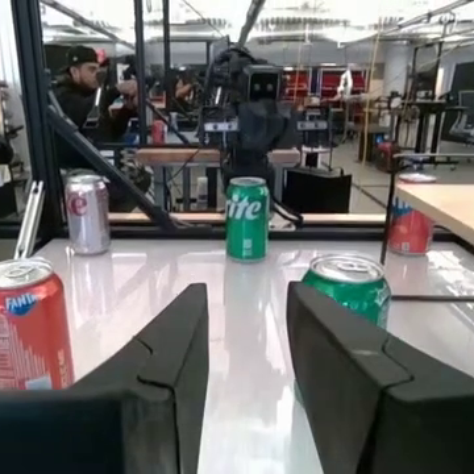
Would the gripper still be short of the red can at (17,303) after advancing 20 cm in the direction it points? No
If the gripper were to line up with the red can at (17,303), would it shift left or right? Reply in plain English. To line up with the red can at (17,303), the gripper must shift left.
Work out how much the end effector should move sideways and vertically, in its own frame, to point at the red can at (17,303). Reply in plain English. The alignment correction needed for the red can at (17,303) in the end effector's frame is 13.9 cm to the left and 8.7 cm down.
